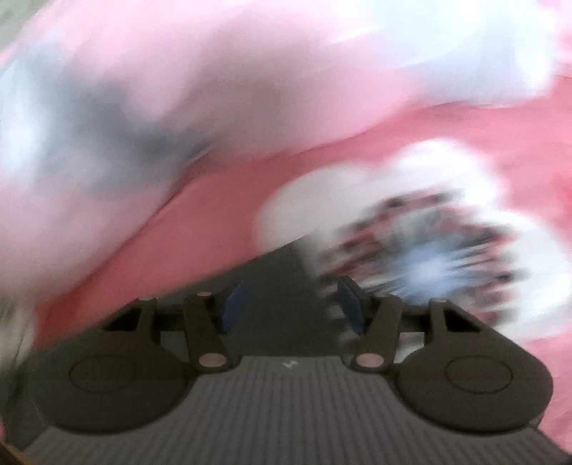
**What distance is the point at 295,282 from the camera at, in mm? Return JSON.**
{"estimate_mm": 160}

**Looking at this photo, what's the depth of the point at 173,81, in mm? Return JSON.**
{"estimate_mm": 139}

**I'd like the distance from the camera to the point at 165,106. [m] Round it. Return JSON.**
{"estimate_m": 0.15}

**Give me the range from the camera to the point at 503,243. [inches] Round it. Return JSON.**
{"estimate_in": 5}

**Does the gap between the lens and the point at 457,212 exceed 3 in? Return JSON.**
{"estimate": true}

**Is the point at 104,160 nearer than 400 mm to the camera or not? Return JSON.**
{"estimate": true}

